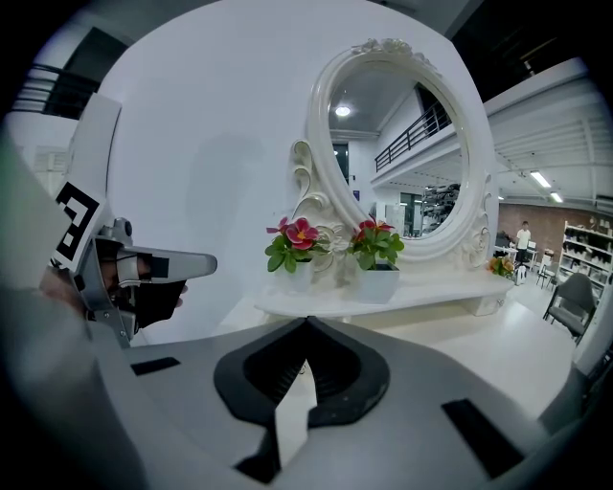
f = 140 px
* **the point at (187, 191) depth estimate:** 35.6 cm
* **pixel of the flowers:** (297, 239)
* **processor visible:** No
